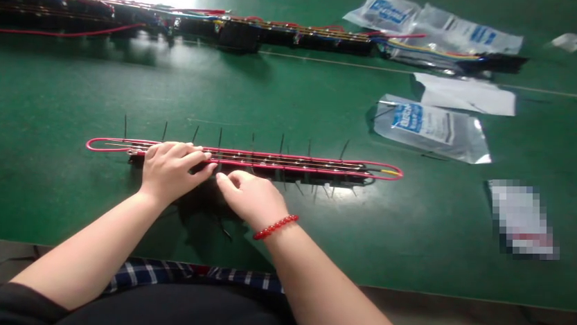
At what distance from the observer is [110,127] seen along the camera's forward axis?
0.33 metres

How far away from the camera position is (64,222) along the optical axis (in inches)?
9.80

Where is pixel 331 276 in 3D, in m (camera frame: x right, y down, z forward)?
(0.042, 0.163, 0.271)

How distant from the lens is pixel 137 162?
0.31 meters

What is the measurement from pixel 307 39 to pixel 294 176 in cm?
45.2

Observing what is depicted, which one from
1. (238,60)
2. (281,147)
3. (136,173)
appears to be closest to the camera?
(136,173)

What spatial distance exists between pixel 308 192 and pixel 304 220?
6.3 centimetres

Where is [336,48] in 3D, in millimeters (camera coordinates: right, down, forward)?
(106, -369, 630)

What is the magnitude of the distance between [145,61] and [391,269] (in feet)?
2.29

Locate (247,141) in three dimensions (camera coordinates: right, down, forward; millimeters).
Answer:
(-76, -53, 428)

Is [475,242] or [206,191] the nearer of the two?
[206,191]

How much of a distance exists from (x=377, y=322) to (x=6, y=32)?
915 mm

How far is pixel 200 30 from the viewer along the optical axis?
50.4 cm

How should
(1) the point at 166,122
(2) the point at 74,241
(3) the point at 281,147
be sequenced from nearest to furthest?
1. (2) the point at 74,241
2. (1) the point at 166,122
3. (3) the point at 281,147

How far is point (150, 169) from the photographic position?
28.2 centimetres

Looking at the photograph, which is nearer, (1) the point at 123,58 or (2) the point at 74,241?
(2) the point at 74,241

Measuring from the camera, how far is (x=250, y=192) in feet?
0.96

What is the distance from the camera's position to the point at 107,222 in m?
0.23

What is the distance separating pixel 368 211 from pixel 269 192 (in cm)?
22.1

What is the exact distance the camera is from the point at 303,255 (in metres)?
0.27

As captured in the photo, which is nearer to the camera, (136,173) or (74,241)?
(74,241)

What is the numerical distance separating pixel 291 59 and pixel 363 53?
193mm

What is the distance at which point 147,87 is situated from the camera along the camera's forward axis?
39.7 centimetres
